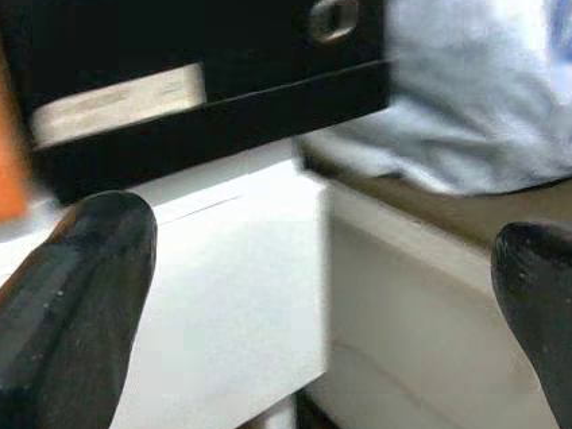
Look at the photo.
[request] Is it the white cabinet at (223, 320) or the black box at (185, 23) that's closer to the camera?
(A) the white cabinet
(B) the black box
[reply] B
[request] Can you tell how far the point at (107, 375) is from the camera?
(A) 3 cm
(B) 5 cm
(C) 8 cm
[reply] C
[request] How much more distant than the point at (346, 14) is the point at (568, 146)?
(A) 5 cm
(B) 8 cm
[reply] B
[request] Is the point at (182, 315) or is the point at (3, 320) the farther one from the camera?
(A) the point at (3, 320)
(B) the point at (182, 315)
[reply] B
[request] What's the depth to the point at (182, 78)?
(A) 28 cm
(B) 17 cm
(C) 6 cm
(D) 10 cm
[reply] A
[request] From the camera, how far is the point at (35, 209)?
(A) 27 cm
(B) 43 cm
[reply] A
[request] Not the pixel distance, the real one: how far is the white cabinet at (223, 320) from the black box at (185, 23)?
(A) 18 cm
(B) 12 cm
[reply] A
